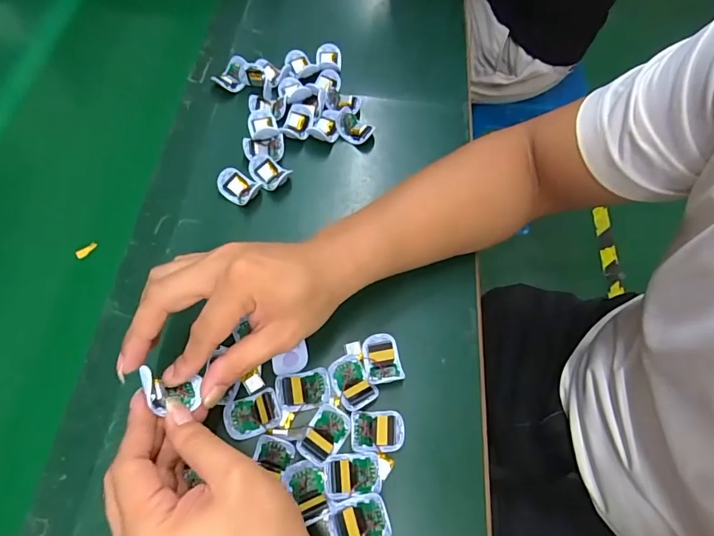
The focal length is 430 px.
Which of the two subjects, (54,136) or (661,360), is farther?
(54,136)

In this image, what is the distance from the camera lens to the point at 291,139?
1.535 ft

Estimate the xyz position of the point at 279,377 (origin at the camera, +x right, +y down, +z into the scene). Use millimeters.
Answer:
(-63, 89, 347)

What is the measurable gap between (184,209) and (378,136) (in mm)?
221

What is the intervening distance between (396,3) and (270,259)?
2.818 feet

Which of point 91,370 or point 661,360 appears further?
point 91,370

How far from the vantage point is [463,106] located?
51.0 cm

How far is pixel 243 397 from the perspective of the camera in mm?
345

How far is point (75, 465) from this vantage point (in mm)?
319

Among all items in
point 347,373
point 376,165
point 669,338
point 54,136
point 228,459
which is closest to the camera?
point 228,459

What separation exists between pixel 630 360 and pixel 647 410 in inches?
1.80

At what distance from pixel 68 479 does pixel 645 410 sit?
440 mm

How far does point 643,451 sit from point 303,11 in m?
0.887

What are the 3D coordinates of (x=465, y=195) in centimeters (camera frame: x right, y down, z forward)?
(9.3, -6.2, 36.5)

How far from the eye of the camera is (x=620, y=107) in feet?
1.017

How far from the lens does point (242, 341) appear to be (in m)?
0.285

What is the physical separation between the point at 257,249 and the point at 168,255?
0.158 metres

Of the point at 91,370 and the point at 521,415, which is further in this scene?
the point at 521,415

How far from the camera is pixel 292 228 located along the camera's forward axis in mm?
432

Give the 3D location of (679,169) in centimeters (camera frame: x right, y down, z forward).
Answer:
(22.1, -6.7, 29.3)

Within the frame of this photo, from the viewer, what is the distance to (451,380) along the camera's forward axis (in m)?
0.386

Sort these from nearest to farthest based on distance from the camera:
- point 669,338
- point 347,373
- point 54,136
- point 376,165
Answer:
point 669,338
point 347,373
point 376,165
point 54,136

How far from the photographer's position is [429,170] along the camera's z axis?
15.43 inches
